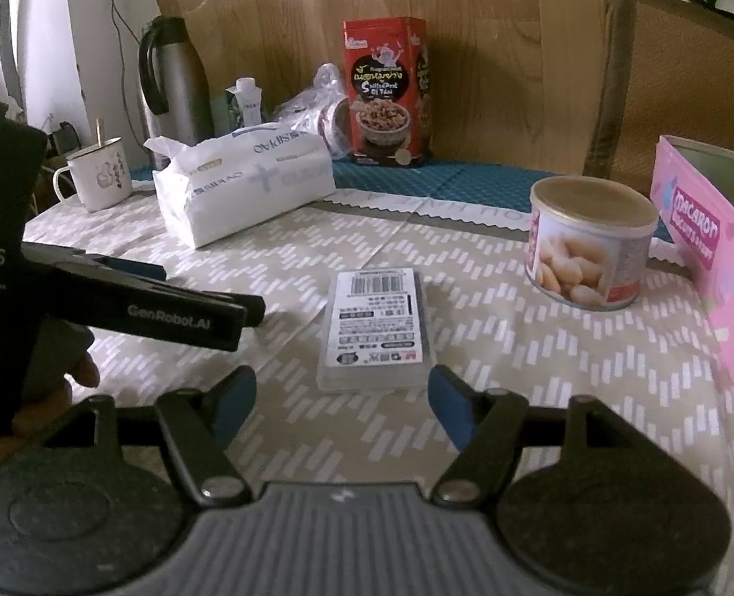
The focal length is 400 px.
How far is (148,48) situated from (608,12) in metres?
0.60

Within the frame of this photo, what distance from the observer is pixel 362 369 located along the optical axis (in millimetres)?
173

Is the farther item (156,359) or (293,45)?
(293,45)

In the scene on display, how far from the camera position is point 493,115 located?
462mm

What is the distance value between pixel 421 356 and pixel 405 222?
15.6cm

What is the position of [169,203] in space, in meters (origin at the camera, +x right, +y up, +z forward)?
(-0.163, 0.078, 0.294)

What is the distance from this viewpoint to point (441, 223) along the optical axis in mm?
299

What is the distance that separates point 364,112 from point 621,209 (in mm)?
328

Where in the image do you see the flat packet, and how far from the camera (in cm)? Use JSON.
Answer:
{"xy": [378, 325], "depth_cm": 19.0}

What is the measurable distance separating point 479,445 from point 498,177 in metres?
0.39

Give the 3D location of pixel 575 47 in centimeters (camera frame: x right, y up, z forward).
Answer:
(25.9, 29.8, 36.2)

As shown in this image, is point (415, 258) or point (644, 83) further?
point (644, 83)

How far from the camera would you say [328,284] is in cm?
24.0

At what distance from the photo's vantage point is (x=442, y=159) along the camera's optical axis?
477 millimetres

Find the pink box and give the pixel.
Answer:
(715,256)

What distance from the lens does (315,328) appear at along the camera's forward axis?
0.21 m

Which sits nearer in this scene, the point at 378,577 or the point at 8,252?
the point at 378,577

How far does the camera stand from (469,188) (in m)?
0.37

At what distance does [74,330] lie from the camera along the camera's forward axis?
13.9 cm
